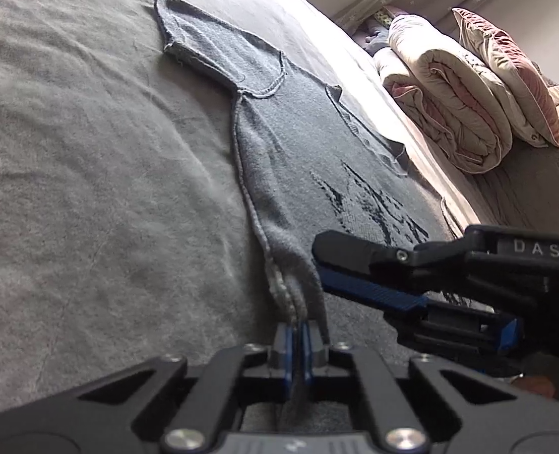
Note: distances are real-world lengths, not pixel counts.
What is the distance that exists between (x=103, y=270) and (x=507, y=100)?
127.1cm

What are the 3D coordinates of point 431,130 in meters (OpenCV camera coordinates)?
(0.474, -0.308, 1.091)

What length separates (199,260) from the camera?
0.165 meters

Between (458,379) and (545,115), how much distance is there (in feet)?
4.419

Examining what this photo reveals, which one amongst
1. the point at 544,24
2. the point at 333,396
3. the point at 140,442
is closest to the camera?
the point at 140,442

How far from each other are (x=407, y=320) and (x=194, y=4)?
1.297 feet

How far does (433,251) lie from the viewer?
13.2cm

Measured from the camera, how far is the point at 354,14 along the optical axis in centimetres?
206.0

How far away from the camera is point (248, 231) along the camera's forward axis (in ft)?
0.657

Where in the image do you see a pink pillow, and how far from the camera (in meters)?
[507, 77], 0.993 meters

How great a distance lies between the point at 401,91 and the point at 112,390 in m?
1.144

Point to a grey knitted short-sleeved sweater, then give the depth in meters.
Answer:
(295, 148), 0.303 meters

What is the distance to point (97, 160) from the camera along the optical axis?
152 millimetres

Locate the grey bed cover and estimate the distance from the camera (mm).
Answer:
[48,138], 138 mm

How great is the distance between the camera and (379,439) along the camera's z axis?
57 mm

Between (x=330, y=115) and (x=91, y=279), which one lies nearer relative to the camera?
(x=91, y=279)

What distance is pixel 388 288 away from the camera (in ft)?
0.558

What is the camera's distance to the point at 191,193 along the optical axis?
186mm

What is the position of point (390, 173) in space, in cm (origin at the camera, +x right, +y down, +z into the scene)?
(14.6, -7.1, 48.1)

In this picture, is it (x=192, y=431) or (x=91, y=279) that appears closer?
(x=192, y=431)
